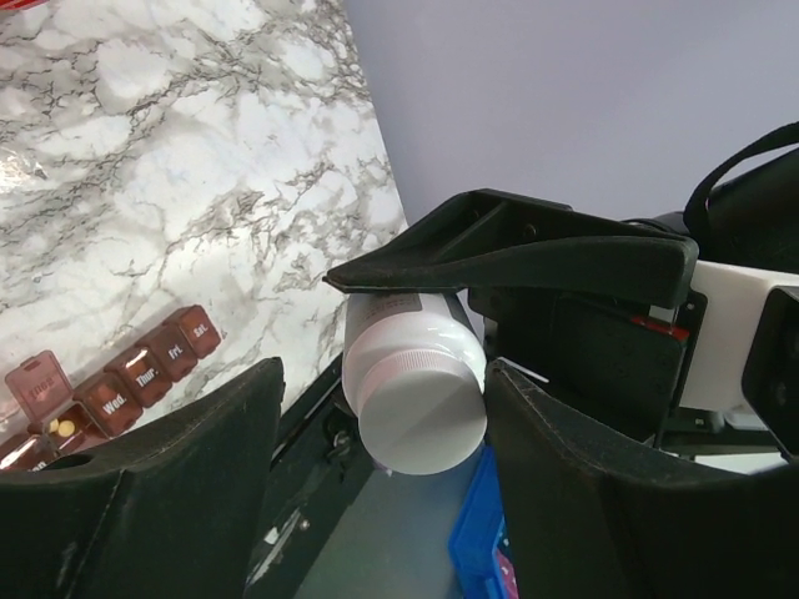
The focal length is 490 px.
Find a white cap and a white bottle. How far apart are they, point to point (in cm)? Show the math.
White cap: pixel (420, 408), depth ≈ 14.5 cm
White bottle: pixel (415, 356), depth ≈ 14.6 cm
Difference across the image ≈ 1.5 cm
Depth difference = 14.6 - 14.5 = 0.1 cm
Total distance = √(difference across the image² + depth difference²) = √(1.5² + 0.1²) = 1.5 cm
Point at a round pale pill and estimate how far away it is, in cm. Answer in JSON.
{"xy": [68, 427], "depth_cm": 30.4}
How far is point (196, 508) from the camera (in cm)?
8.8
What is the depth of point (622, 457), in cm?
7.3
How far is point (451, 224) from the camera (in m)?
0.212
